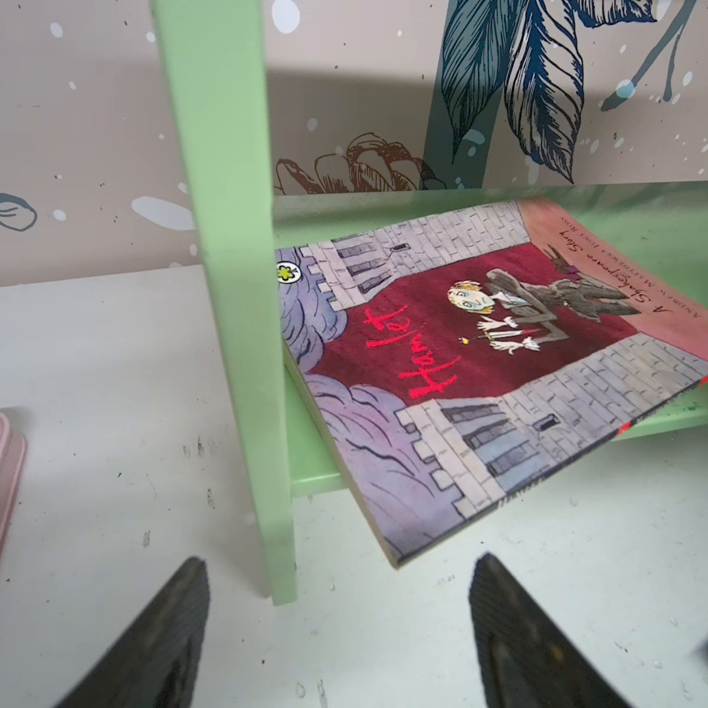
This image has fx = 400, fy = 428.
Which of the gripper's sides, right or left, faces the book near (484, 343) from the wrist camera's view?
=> Right
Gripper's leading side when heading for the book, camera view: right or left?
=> Right
